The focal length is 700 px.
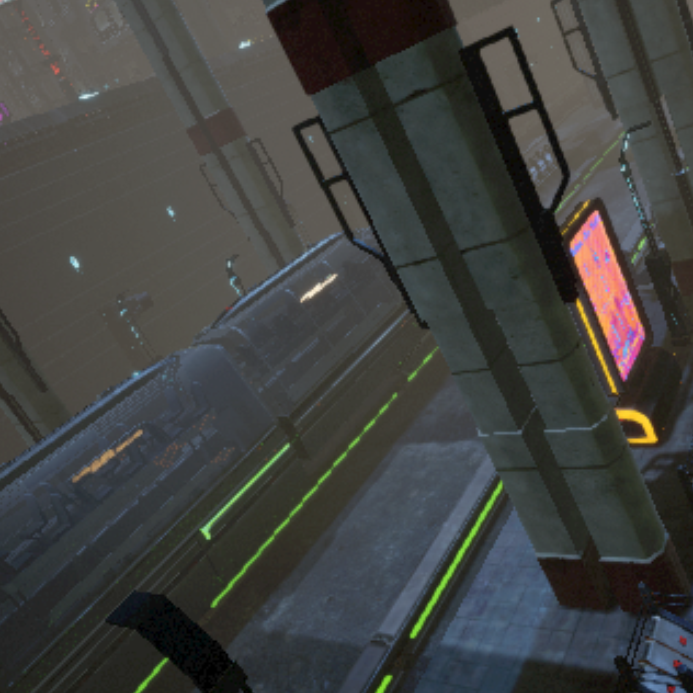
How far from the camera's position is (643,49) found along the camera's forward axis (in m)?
15.8

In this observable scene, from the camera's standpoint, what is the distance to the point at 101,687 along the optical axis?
623 inches

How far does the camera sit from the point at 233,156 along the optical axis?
25949 millimetres

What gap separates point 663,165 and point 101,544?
1705 centimetres

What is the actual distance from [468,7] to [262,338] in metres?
41.8

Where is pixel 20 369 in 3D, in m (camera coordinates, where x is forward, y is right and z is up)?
(19.90, -8.23, -0.48)

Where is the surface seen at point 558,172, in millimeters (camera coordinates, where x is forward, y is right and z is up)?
(39588, 12676, 10427)

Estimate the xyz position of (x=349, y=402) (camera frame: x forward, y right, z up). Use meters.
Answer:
(21.45, 0.26, -1.59)

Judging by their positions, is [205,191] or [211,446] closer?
[211,446]

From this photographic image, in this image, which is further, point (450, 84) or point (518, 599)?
point (518, 599)

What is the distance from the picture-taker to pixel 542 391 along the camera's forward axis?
949cm

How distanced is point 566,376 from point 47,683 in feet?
39.2

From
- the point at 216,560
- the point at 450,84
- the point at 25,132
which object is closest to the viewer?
the point at 450,84

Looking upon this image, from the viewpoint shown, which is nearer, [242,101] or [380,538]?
[380,538]

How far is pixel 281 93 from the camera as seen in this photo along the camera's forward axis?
4511 cm

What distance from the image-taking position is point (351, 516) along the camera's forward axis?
19881mm

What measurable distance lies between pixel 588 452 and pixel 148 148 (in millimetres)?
33874

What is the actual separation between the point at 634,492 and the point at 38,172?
32.1 meters

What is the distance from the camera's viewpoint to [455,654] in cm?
1223

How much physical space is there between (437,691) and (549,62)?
74.8 metres

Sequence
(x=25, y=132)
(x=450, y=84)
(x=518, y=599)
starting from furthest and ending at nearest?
(x=25, y=132), (x=518, y=599), (x=450, y=84)

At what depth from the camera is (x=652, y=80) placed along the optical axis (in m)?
15.9

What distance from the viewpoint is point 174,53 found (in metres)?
24.8
